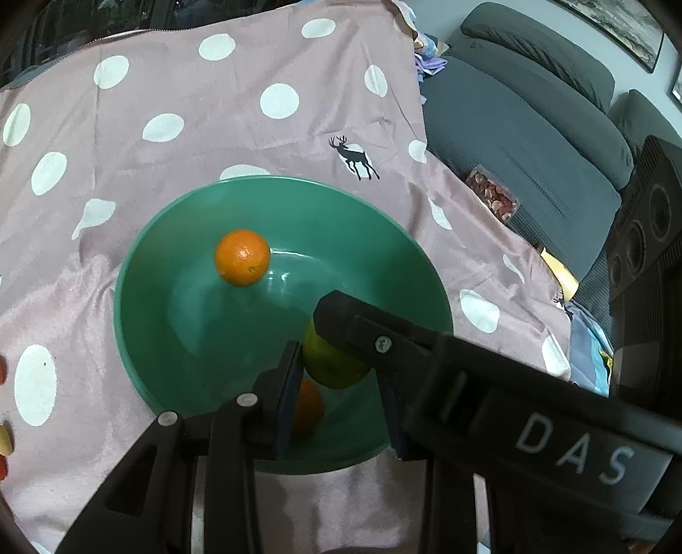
Of the orange fruit at [307, 411] and the surface at [337, 283], the camera is closer to the orange fruit at [307, 411].
Relative to the camera, the surface at [427, 221] is deeper than the surface at [308, 291] by 14.1 cm.
Looking through the camera, the surface at [276, 335] is about 20.3 cm away.
The distance separating the orange fruit at [307, 411] and the surface at [407, 291] is roughly 11.5 cm.
The distance from the camera to the surface at [407, 291] is 20.4 cm.
The picture puts the surface at [558, 279] at a depth of 43.4 cm.
The depth at the surface at [415, 178] is 48.9 cm.
